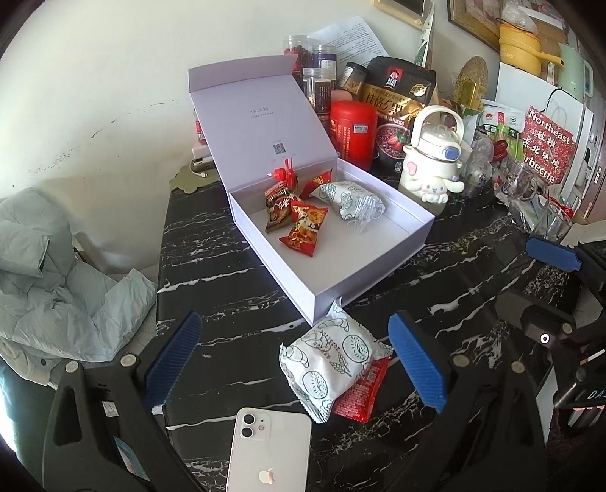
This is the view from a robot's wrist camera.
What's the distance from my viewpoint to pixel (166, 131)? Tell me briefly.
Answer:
Close to 48.3 centimetres.
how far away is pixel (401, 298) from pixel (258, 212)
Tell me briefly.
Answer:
~26.5 centimetres
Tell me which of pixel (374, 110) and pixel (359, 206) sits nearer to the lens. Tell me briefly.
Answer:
Looks like pixel (359, 206).
